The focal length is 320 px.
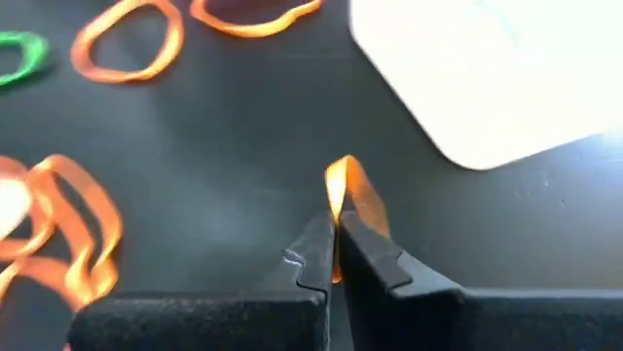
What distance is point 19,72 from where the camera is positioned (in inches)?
7.33

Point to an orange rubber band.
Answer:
[352, 204]

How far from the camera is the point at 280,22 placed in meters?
0.188

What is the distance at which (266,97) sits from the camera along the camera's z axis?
0.180 meters

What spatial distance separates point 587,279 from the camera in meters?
0.148

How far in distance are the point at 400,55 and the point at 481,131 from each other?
0.198 ft

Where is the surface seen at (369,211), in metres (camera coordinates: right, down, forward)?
(0.029, 0.019, 0.158)

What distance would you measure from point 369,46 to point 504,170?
0.098 metres

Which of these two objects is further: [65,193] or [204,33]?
[204,33]

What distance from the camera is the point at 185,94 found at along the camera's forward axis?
0.598 ft

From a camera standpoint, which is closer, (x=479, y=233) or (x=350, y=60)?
(x=479, y=233)

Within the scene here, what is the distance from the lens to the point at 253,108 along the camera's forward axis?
7.02 inches

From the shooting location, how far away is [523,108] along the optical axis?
16.6 cm

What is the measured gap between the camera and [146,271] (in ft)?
0.511

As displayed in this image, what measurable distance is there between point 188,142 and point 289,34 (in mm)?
88

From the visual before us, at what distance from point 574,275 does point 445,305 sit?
15.5 cm

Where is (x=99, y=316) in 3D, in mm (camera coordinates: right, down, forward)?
(-23, 15, 33)
